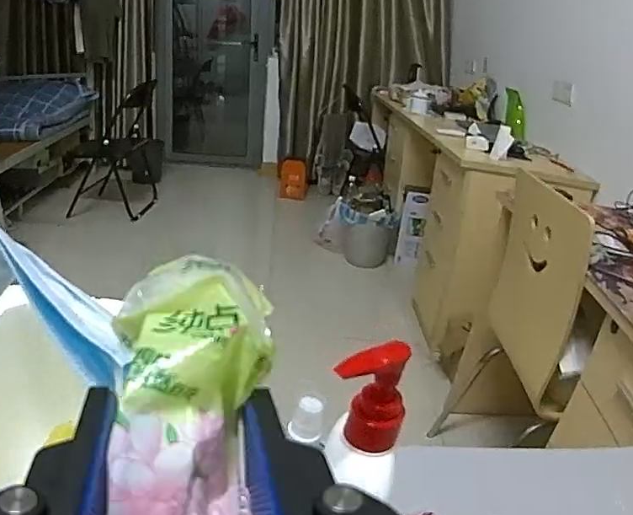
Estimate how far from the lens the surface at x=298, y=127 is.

around 3.57m

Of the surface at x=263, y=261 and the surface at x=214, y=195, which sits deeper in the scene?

the surface at x=214, y=195

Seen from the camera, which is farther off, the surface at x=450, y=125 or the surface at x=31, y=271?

the surface at x=450, y=125

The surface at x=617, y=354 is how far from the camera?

around 0.80m

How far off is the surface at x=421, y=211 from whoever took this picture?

around 2.51m

